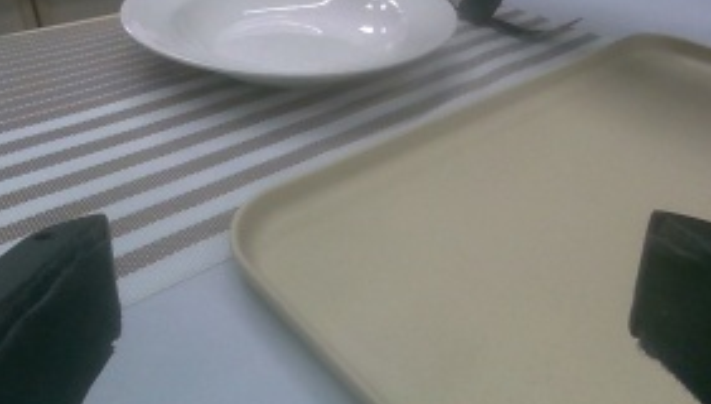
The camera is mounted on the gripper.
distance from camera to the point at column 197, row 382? It's about 17.2 centimeters away.
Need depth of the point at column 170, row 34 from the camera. 32.8 centimeters or so.
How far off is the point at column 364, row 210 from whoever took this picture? 24.2 centimeters or so.
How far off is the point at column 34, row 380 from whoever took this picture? About 6.5 centimeters from the camera.
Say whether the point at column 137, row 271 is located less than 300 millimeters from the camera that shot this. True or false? true
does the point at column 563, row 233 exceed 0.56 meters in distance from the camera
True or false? false
